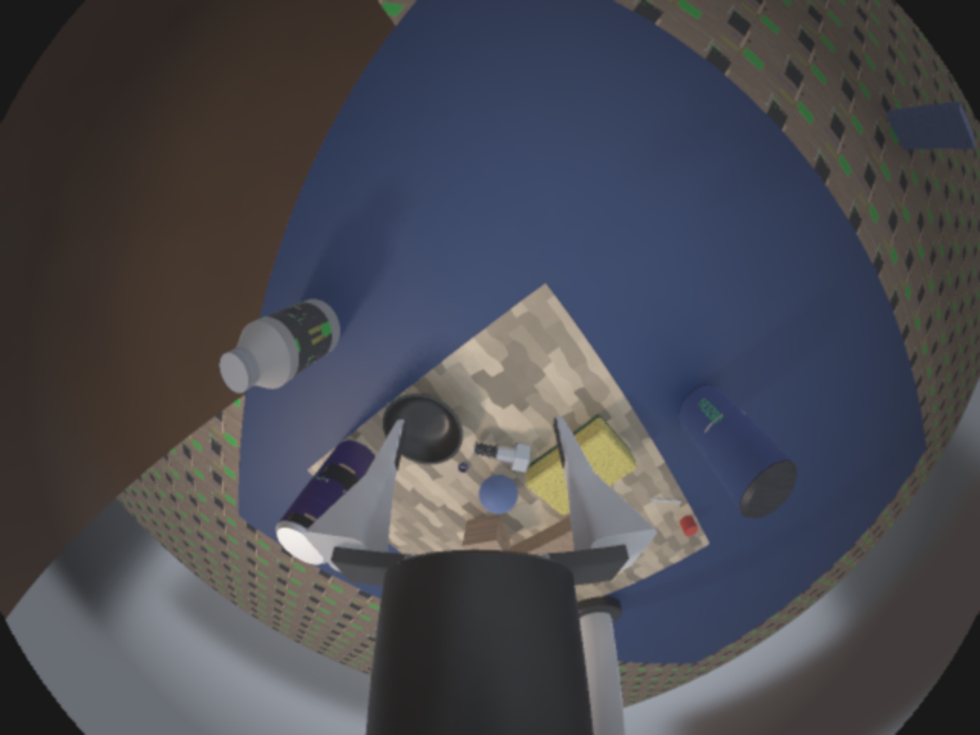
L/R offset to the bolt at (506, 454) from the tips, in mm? The side offset from the fingertips to the bolt at (506, 454) works out to 21 mm right.
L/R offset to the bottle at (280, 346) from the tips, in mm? The side offset from the fingertips to the bottle at (280, 346) works out to 145 mm left.
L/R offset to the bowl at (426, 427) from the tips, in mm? The side offset from the fingertips to the bowl at (426, 427) works out to 55 mm left.
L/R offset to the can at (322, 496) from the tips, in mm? The side offset from the fingertips to the can at (322, 496) works out to 139 mm left.
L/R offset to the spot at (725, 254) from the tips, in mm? The side offset from the fingertips to the spot at (725, 254) works out to 213 mm right.
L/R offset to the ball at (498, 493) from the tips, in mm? The side offset from the fingertips to the ball at (498, 493) works out to 14 mm right.
